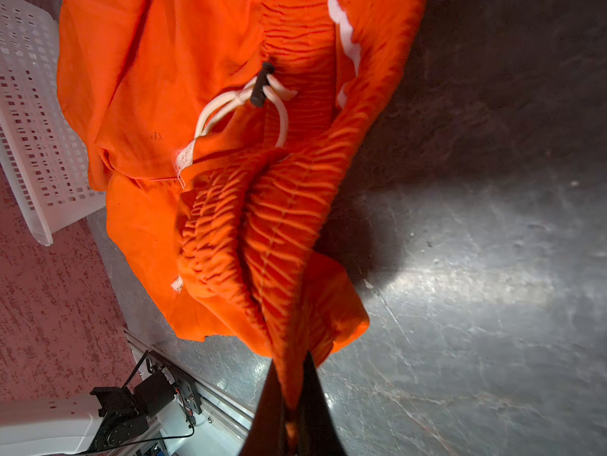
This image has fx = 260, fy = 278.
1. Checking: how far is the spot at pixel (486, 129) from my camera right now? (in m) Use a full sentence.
The camera is separated from the spot at pixel (486, 129) by 0.12 metres.
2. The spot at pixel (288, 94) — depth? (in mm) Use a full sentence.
Along the camera's viewing axis, the spot at pixel (288, 94) is 146 millimetres out.
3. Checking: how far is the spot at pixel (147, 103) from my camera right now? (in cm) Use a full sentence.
From where the picture was taken, the spot at pixel (147, 103) is about 25 centimetres away.
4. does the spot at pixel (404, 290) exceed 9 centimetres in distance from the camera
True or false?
true
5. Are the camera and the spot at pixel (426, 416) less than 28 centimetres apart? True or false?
true
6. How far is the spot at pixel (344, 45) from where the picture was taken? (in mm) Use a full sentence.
The z-distance from the camera to the spot at pixel (344, 45) is 126 millimetres.
